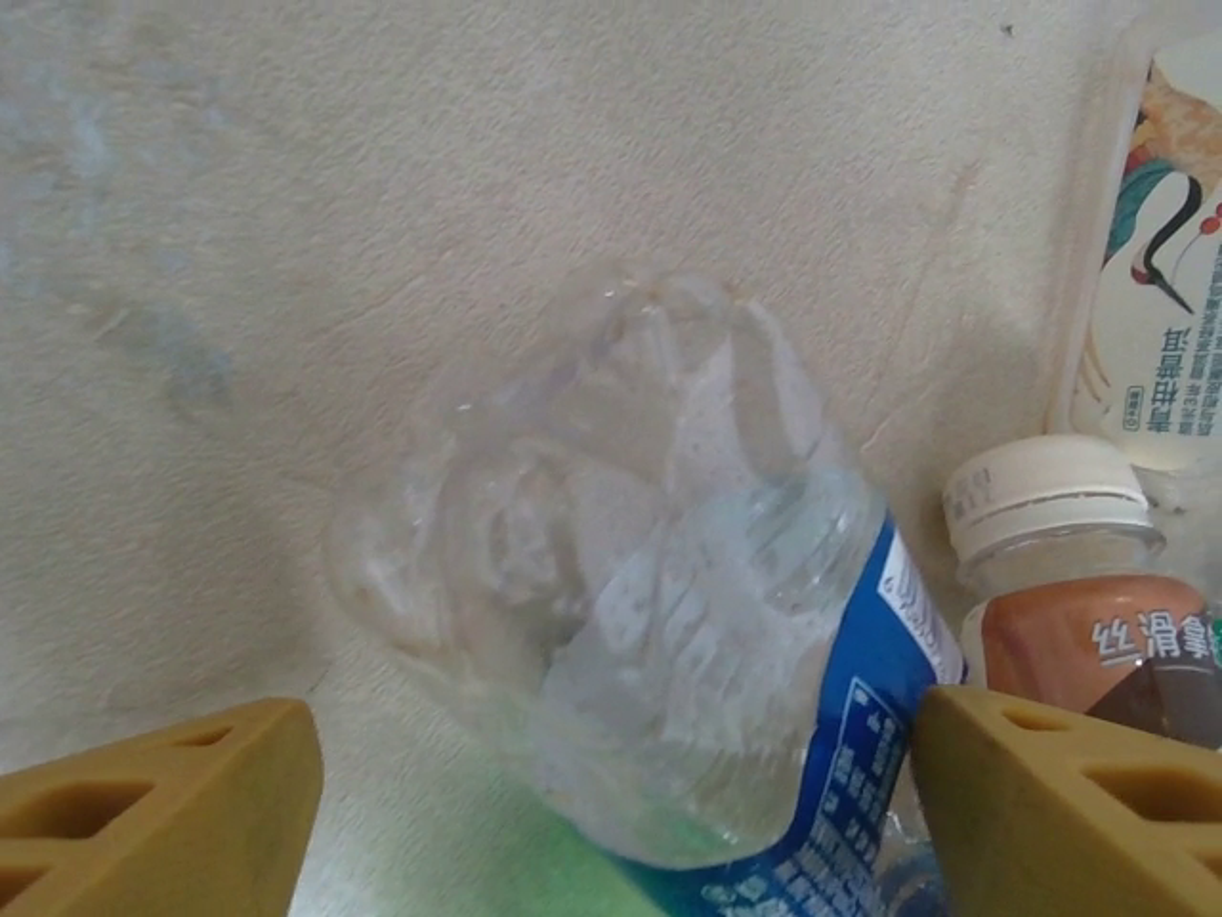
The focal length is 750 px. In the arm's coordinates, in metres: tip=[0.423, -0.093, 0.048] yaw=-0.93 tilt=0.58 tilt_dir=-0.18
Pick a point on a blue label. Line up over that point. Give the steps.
Blue label: at (846, 780)
Going straight down, the gripper lands at: (609, 725)
Offset right in the image ≈ 0.016 m
Offset up in the image ≈ 0.000 m
Image right, in the arm's axes = (cos(yaw), sin(yaw)) = (cos(-0.93), sin(-0.93)) = (0.598, -0.802)
Image up, in the arm's axes = (-sin(yaw), cos(yaw)) = (0.802, 0.598)
Move = offset right × image right + offset up × image up = 0.016 × (0.598, -0.802) + 0.000 × (0.802, 0.598) = (0.010, -0.013) m
Target = tip + move = (0.423, -0.093) + (0.010, -0.013) = (0.433, -0.106) m
Distance to move = √(0.010² + (-0.013)²) = 0.016 m
Already lined up (within 0.02 m)? 0.016 < 0.02, so yes
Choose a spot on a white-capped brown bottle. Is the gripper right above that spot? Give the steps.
White-capped brown bottle: at (1070, 595)
Going straight down, the gripper lands at: (609, 725)
Offset right in the image ≈ 0.079 m
Offset up in the image ≈ 0.010 m
Image right, in the arm's axes = (cos(yaw), sin(yaw)) = (cos(-0.93), sin(-0.93)) = (0.598, -0.802)
Image up, in the arm's axes = (-sin(yaw), cos(yaw)) = (0.802, 0.598)
Move = offset right × image right + offset up × image up = 0.079 × (0.598, -0.802) + 0.010 × (0.802, 0.598) = (0.055, -0.057) m
Target = tip + move = (0.423, -0.093) + (0.055, -0.057) = (0.478, -0.150) m
Distance to move = √(0.055² + (-0.057)²) = 0.079 m
Lined up (within 0.02 m)? 0.079 ≥ 0.02, so no
